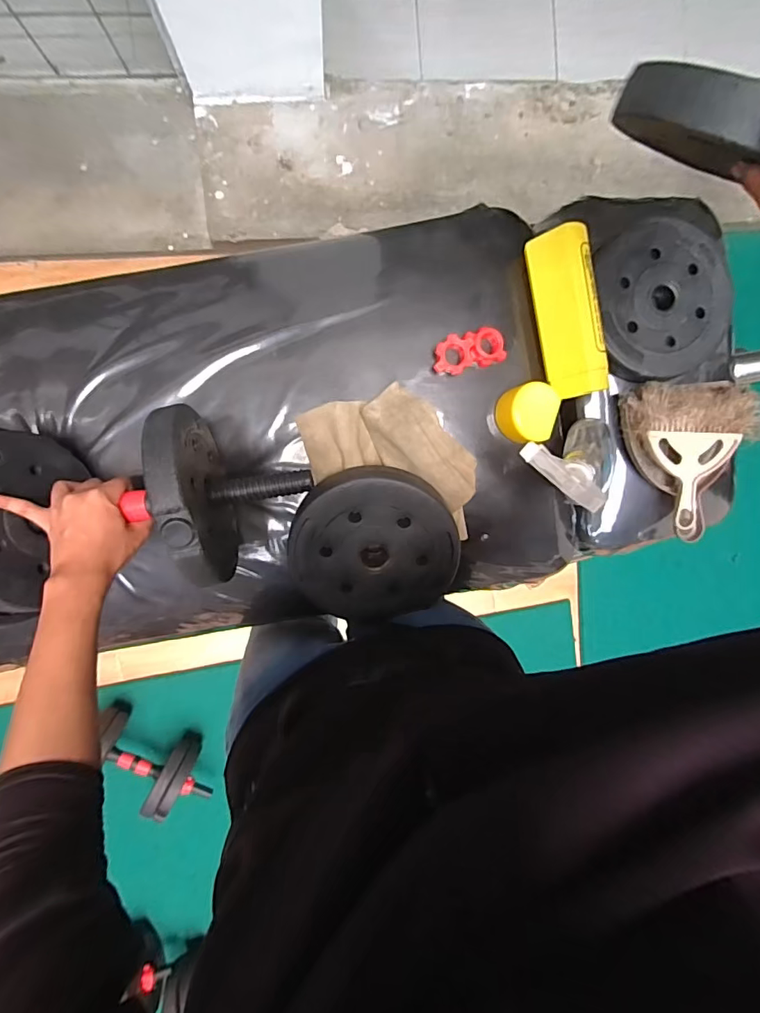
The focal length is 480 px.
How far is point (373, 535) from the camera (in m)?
0.541
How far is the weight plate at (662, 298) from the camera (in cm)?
58.3
